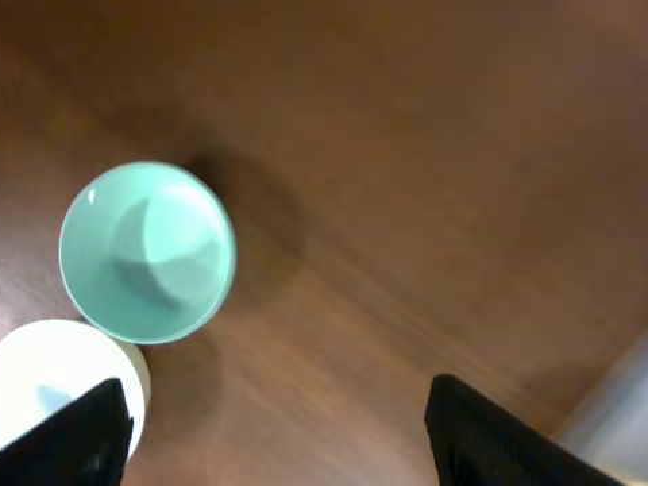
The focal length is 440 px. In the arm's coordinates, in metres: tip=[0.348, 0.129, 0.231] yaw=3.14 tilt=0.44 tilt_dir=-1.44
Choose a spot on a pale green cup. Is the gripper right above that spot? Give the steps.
Pale green cup: at (149, 251)
Going straight down, the gripper lands at: (302, 283)
Error right in the image ≈ -0.119 m
Error up in the image ≈ 0.024 m
Image right, in the arm's axes = (cos(yaw), sin(yaw)) = (cos(3.14), sin(3.14)) = (-1.000, 0.002)
Image up, in the arm's axes = (-sin(yaw), cos(yaw)) = (-0.002, -1.000)
Move = error right * image right + error up * image up = -0.119 * (-1.000, 0.002) + 0.024 * (-0.002, -1.000) = (0.119, -0.024) m
Goal = tip + move = (0.348, 0.129) + (0.119, -0.024) = (0.467, 0.105) m
Distance to move = sqrt(0.119^2 + (-0.024)^2) = 0.121 m
Lined up (within 0.02 m)? 0.121 >= 0.02, so no
